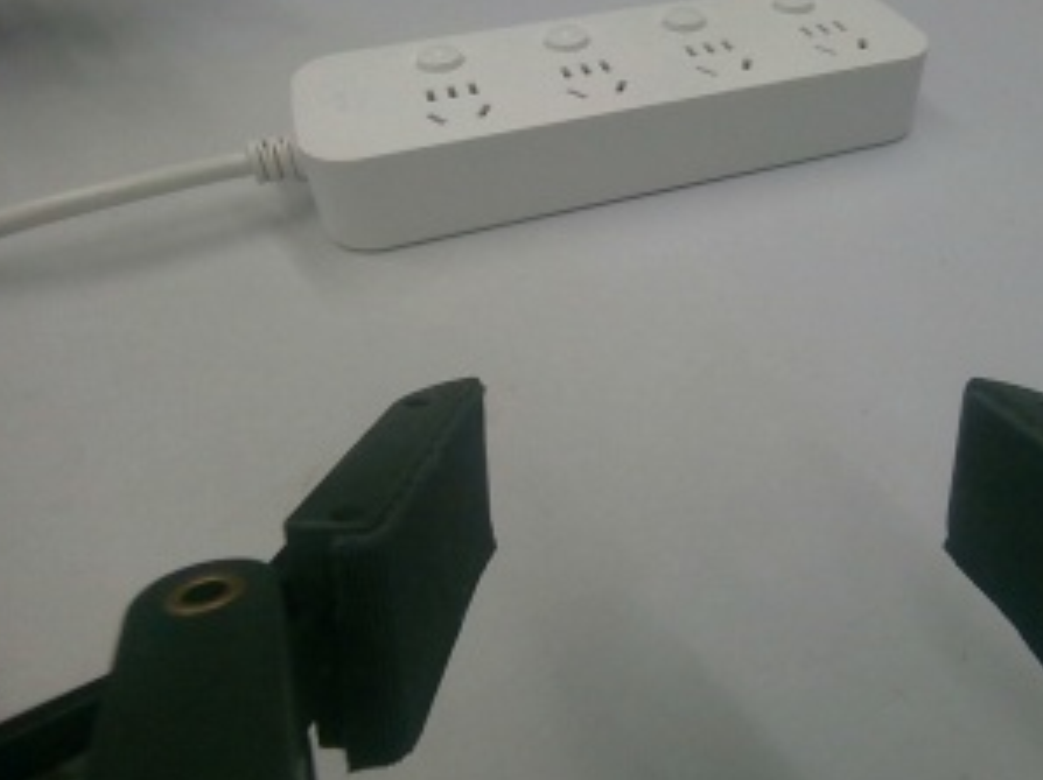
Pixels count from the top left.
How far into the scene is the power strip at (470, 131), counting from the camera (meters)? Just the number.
0.212
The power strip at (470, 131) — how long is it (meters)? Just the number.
0.195
